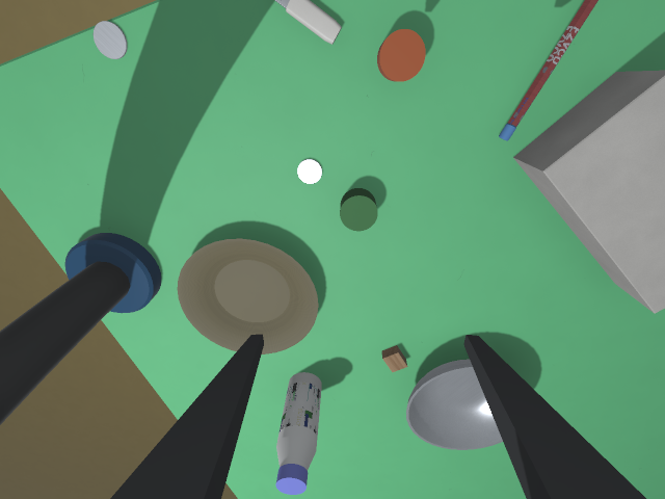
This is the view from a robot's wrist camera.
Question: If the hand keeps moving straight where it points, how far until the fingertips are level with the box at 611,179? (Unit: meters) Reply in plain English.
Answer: The axial distance from the jaws to the box at 611,179 is 0.156 meters.

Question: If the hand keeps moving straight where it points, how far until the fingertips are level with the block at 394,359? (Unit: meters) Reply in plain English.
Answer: The axial distance from the jaws to the block at 394,359 is 0.194 meters.

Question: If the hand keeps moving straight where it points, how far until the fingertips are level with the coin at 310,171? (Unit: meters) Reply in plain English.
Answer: The axial distance from the jaws to the coin at 310,171 is 0.206 meters.

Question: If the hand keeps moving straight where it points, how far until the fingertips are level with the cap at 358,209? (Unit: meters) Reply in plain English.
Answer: The axial distance from the jaws to the cap at 358,209 is 0.185 meters.

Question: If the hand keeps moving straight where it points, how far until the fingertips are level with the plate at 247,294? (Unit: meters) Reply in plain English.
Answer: The axial distance from the jaws to the plate at 247,294 is 0.204 meters.

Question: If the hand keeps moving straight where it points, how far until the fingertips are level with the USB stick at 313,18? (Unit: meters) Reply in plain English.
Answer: The axial distance from the jaws to the USB stick at 313,18 is 0.200 meters.

